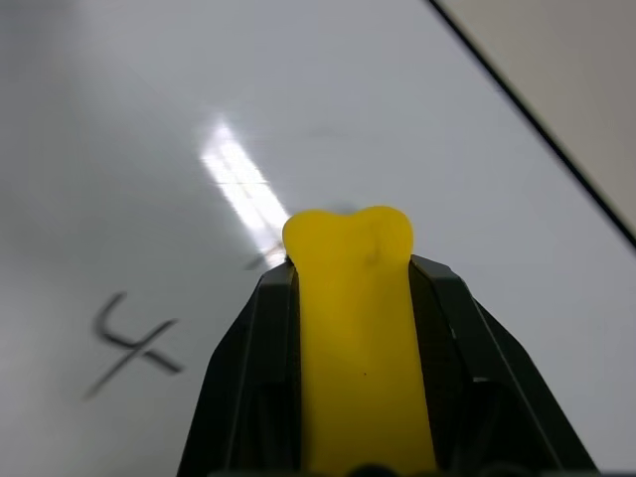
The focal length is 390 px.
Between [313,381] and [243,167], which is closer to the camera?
[313,381]

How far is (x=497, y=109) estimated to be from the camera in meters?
0.141

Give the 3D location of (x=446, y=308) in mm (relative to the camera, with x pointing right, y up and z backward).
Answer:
(25, -13, -73)

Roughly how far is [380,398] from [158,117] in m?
0.109

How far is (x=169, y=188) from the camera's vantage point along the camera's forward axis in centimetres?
12.2

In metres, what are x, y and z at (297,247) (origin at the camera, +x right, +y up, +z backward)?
(-0.004, -0.002, -0.097)

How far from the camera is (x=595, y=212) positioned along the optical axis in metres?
0.134

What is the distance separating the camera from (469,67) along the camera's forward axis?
0.145 metres

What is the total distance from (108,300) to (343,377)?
0.235ft

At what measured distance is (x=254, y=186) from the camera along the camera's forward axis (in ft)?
0.411

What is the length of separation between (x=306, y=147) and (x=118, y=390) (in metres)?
0.091

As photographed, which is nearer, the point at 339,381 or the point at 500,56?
the point at 339,381

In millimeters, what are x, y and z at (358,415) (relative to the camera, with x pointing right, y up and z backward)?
(9, -35, -77)

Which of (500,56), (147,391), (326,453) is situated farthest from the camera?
(500,56)

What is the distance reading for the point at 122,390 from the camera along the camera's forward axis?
104 mm

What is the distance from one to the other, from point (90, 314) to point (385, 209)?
86mm

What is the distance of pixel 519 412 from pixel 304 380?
0.040 m

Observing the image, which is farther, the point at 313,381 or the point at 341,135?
the point at 341,135

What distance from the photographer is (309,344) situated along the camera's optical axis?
8.5 centimetres

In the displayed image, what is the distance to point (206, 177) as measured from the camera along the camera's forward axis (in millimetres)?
124

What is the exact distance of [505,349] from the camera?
0.066 meters

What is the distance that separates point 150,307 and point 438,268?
0.079m

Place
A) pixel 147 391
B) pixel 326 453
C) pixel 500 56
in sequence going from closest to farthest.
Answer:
pixel 326 453 → pixel 147 391 → pixel 500 56
